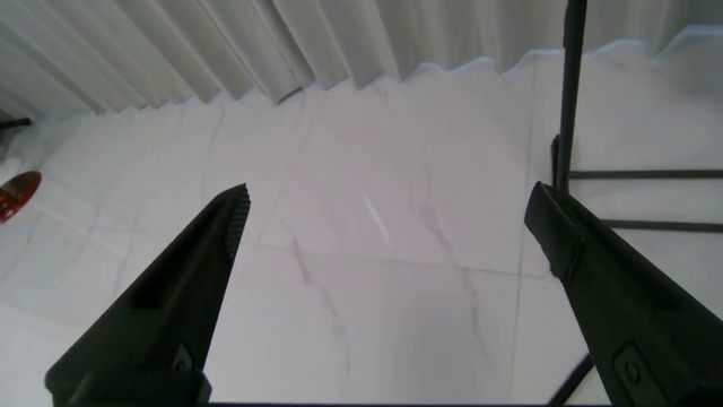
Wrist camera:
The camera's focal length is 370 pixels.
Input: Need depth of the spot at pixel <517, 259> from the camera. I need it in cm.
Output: Estimated at 90.8 cm.
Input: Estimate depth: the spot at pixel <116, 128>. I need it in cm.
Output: That's 207.9 cm.
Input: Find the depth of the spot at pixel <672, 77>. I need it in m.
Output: Roughly 1.027 m from the viewpoint.
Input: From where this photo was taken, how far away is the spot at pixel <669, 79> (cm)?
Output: About 102.7 cm.
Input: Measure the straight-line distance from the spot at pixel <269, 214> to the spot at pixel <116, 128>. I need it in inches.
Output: Approximately 55.0 in.
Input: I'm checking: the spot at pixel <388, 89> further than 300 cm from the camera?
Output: No
